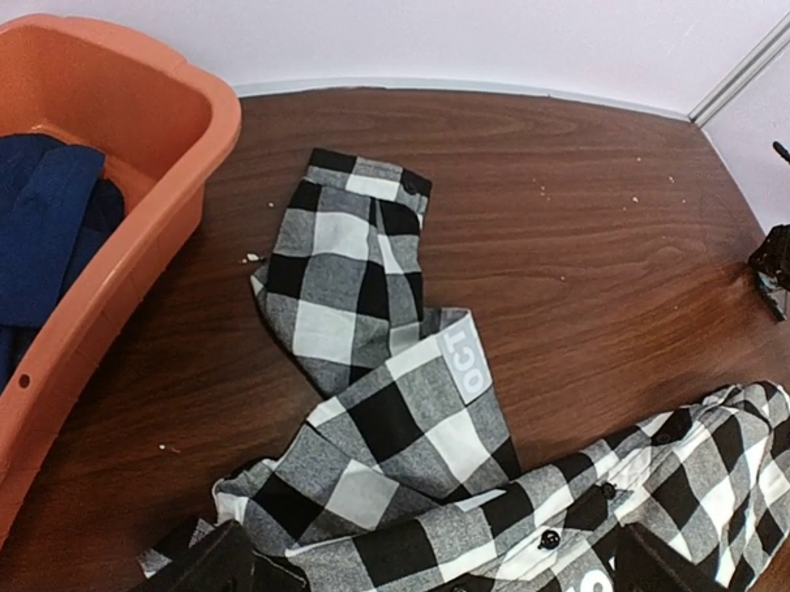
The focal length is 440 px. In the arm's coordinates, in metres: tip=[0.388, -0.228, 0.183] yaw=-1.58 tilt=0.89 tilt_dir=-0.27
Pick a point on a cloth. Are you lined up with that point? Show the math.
Cloth: at (360, 496)
Where the gripper would land if lowered straight down: (356, 531)
Gap right in the image ≈ 0.008 m
Gap up in the image ≈ 0.020 m
Image right, in the arm's axes = (cos(yaw), sin(yaw)) = (cos(-1.58), sin(-1.58)) = (-0.009, -1.000)
Image up, in the arm's axes = (-sin(yaw), cos(yaw)) = (1.000, -0.009)
Move = gap right * image right + gap up * image up = 0.008 * (-0.009, -1.000) + 0.020 * (1.000, -0.009) = (0.020, -0.008) m
Target = tip + move = (0.388, -0.228) + (0.020, -0.008) = (0.408, -0.236) m
Length of the move = sqrt(0.020^2 + (-0.008)^2) = 0.022 m
Lined up (within 0.02 m)? 0.022 >= 0.02, so no
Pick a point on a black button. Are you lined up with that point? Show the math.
Black button: at (552, 540)
Where the gripper would land if lowered straight down: (356, 531)
Gap right in the image ≈ 0.120 m
Gap up in the image ≈ -0.009 m
Image right, in the arm's axes = (cos(yaw), sin(yaw)) = (cos(-1.58), sin(-1.58)) = (-0.009, -1.000)
Image up, in the arm's axes = (-sin(yaw), cos(yaw)) = (1.000, -0.009)
Move = gap right * image right + gap up * image up = 0.120 * (-0.009, -1.000) + (-0.009) * (1.000, -0.009) = (-0.010, -0.120) m
Target = tip + move = (0.388, -0.228) + (-0.010, -0.120) = (0.378, -0.348) m
Length of the move = sqrt((-0.010)^2 + (-0.120)^2) = 0.120 m
Lined up (within 0.02 m)? 0.120 >= 0.02, so no
